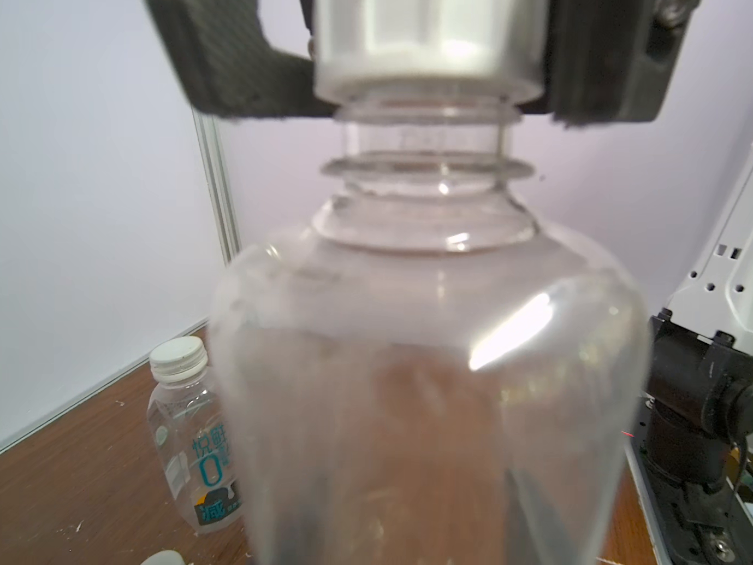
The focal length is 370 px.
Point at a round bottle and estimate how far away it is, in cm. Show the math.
Location: (187, 424)
Edges: (165, 342), (214, 530)
Size in pixels = √((214 − 165)² + (530 − 342)²) = 194 px
Physical size ≈ 16.9 cm
Distance = focal length × physical size / size in pixels = 370 × 16.9 / 194 = 32.2 cm
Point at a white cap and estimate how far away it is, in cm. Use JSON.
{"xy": [176, 358], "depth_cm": 30.7}
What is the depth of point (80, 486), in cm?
38.9
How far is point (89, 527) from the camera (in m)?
0.346
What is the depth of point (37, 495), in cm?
38.2
